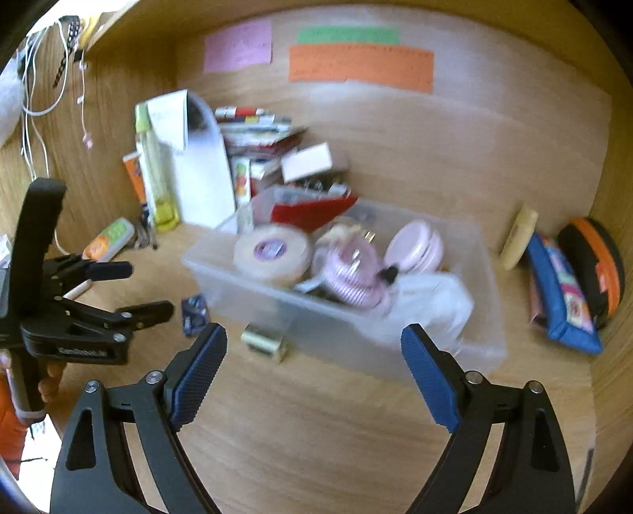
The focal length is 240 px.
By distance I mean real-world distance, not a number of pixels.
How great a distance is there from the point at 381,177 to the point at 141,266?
14.81 inches

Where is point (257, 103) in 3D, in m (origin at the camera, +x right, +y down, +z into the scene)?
(-0.091, -0.264, 0.337)

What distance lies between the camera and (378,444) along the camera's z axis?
13.9cm

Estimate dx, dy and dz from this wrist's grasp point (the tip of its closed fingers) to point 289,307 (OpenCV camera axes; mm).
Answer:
(-17, -7, 32)

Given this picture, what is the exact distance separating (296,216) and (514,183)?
0.316m

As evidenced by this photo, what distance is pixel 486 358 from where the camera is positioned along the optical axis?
11.6 cm

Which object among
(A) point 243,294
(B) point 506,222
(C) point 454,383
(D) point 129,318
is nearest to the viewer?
(C) point 454,383

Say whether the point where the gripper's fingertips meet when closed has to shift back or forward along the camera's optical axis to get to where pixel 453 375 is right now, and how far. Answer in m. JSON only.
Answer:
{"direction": "back", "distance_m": 0.063}

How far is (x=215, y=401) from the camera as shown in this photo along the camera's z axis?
16.4 centimetres

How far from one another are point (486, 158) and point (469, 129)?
47 millimetres

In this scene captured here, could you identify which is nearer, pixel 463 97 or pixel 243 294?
pixel 243 294

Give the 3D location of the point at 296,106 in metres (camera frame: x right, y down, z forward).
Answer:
(-0.024, -0.240, 0.321)

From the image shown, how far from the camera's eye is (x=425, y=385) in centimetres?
7.8

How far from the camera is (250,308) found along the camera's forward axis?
7.32 inches

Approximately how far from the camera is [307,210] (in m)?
0.210

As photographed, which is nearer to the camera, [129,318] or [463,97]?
[129,318]

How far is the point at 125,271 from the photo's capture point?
0.204m

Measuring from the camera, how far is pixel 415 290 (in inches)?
7.05

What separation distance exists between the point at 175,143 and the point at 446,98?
0.349m

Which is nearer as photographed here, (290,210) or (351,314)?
(351,314)

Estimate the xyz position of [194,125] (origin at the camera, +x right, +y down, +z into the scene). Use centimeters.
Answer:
(-15.3, -17.9, 25.5)

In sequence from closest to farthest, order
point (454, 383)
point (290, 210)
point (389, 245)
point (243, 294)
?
1. point (454, 383)
2. point (243, 294)
3. point (290, 210)
4. point (389, 245)

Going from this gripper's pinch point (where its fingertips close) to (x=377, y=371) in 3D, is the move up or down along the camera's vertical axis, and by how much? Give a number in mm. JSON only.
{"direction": "down", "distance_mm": 51}

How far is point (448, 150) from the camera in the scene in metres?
0.274

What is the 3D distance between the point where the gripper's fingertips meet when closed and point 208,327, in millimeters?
56

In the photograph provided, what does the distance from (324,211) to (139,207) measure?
0.381m

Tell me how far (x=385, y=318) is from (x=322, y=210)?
0.108 m
